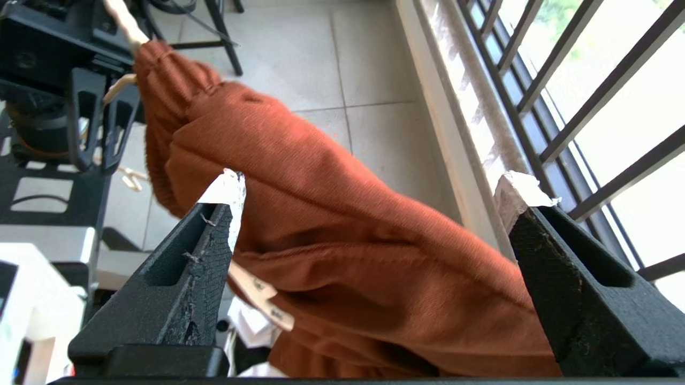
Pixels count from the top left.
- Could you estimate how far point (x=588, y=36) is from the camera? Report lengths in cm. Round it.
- Approximately 58 cm.
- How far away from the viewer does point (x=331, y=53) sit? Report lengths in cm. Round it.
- Close to 131 cm.
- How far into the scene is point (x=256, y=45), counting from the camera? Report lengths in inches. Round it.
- Estimated at 54 in.
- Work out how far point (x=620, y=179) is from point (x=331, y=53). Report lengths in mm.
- Best guess: 1059 mm.
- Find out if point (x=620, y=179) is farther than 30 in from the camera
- no
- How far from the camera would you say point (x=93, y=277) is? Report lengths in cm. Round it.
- Around 51 cm.
